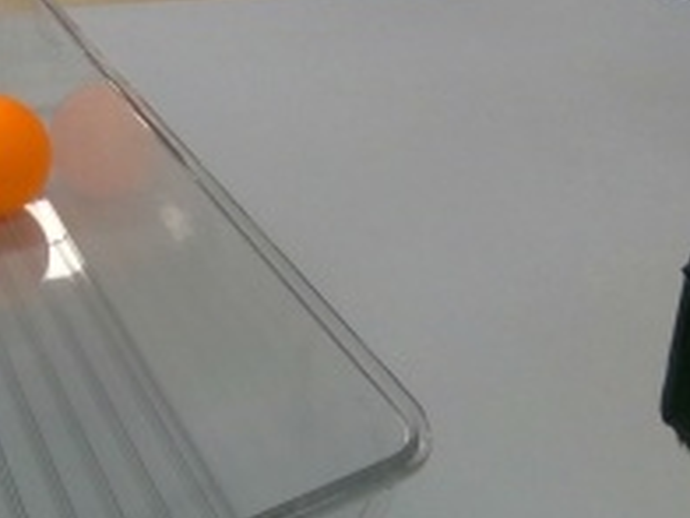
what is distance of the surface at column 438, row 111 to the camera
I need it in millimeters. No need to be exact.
397 millimeters.
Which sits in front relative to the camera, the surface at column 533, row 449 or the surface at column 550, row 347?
The surface at column 533, row 449.
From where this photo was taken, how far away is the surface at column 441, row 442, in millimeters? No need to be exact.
223 millimeters.
